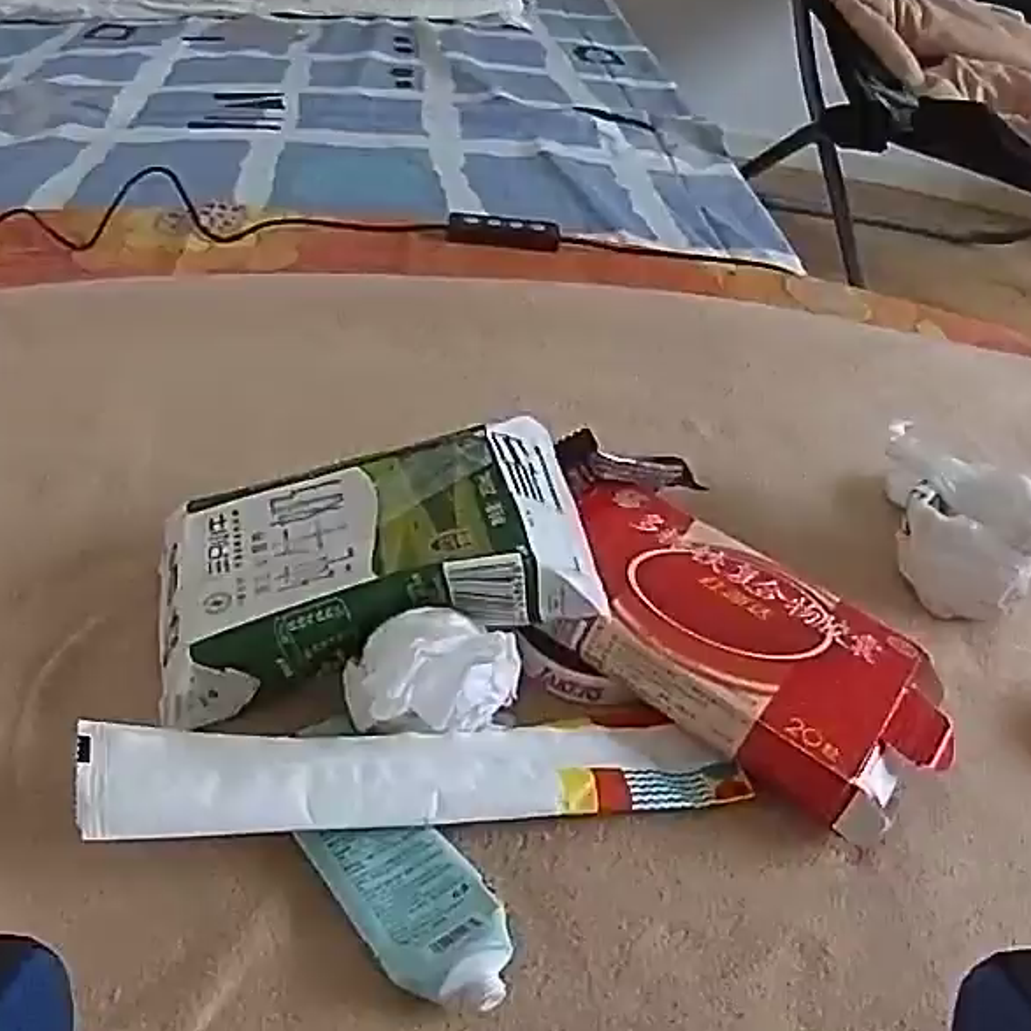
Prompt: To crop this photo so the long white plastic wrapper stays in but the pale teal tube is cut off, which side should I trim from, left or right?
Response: right

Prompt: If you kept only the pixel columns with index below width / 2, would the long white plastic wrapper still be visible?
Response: yes

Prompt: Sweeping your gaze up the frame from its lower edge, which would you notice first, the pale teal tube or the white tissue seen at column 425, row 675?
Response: the pale teal tube

